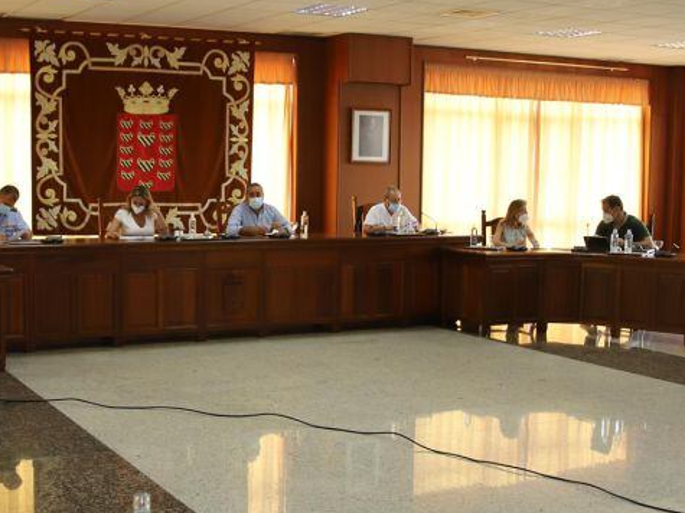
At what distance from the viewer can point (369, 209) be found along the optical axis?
10404 mm

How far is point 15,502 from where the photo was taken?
4230mm

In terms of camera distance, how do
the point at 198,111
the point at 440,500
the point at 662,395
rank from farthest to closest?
the point at 198,111, the point at 662,395, the point at 440,500

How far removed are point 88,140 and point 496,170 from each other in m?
5.73

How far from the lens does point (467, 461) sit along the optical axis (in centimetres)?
519

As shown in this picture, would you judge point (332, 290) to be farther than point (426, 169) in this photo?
No

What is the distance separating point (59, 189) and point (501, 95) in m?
6.09

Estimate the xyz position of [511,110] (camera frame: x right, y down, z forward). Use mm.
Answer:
(2235, -1974, 13295)

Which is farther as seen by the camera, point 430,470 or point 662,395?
point 662,395

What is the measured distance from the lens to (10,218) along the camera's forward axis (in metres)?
8.26

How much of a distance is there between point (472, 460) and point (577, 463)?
0.55 metres

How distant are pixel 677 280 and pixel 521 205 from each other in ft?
5.41

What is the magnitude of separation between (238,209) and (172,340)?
5.19 feet

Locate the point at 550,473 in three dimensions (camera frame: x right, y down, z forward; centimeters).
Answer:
(104, 110, 506)

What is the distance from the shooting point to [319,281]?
911 cm

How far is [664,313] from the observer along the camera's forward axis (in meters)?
9.26

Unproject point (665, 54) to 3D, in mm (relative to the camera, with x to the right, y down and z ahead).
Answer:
(4140, -2632, 13043)

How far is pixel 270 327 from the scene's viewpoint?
29.4ft

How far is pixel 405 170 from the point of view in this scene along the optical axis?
1222 centimetres

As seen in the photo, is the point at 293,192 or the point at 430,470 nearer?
the point at 430,470

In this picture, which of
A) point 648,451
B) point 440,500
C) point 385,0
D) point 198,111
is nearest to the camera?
point 440,500

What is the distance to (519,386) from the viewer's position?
7118mm

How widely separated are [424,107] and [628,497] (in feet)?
27.3
